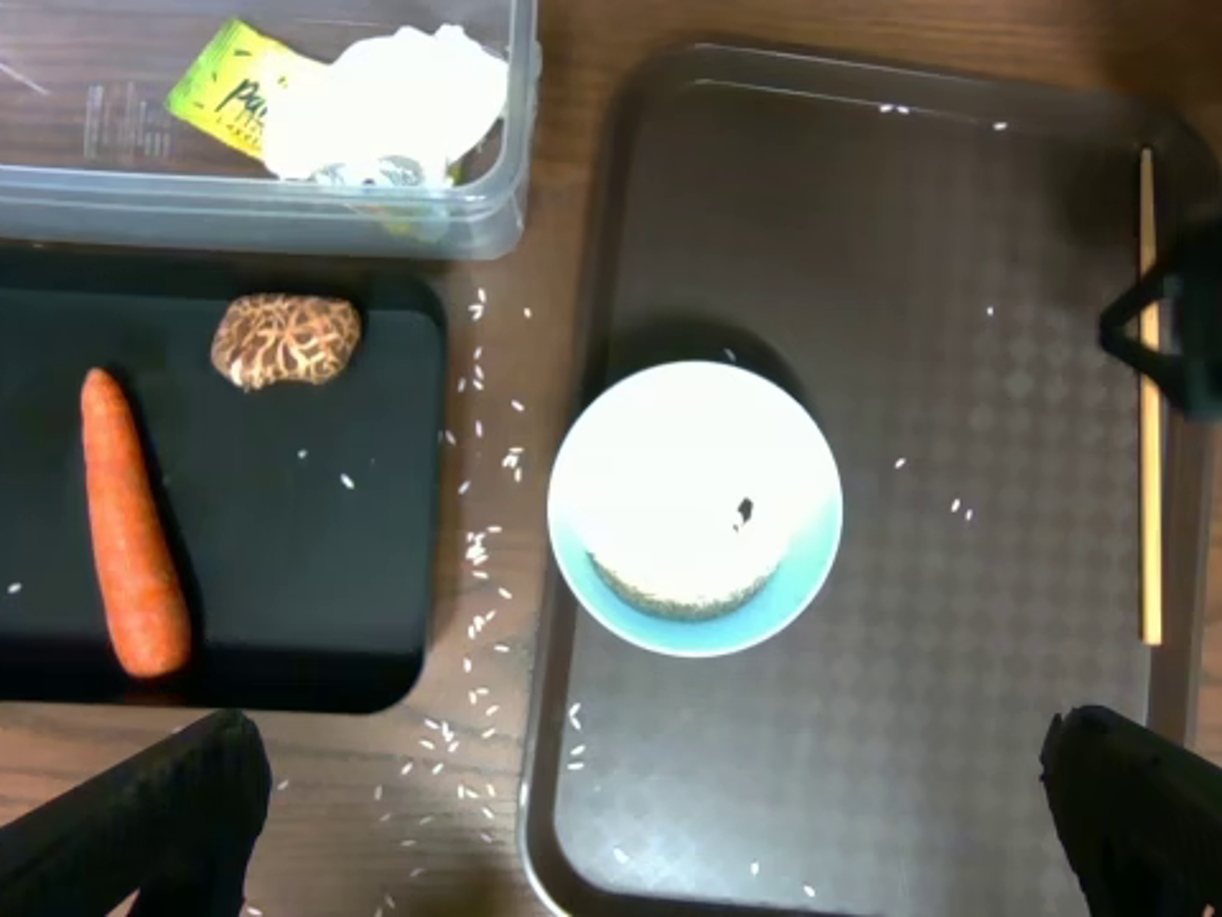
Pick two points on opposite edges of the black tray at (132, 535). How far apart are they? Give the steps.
Real size ≈ 19.6 cm
Edge pixels: (127, 701), (143, 255)
Size in pixels = √((143 − 127)² + (701 − 255)²) = 446 px
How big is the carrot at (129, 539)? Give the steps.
Real size ≈ 13.6 cm
Edge pixels: (92, 370), (160, 676)
Size in pixels = √((160 − 92)² + (676 − 370)²) = 313 px
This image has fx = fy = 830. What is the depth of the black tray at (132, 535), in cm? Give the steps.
Depth = focal length × real size / size in pixels = 830 × 19.6 / 446 = 36.5 cm
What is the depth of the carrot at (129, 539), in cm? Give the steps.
Depth = focal length × real size / size in pixels = 830 × 13.6 / 313 = 36.1 cm
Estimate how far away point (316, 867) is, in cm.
36.6
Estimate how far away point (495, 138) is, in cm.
38.0
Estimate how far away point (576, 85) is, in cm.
39.7
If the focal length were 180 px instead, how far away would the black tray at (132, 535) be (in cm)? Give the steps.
Depth = focal length × real size / size in pixels = 180 × 19.6 / 446 = 7.9 cm
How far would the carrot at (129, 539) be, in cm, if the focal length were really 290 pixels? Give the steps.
Depth = focal length × real size / size in pixels = 290 × 13.6 / 313 = 12.6 cm
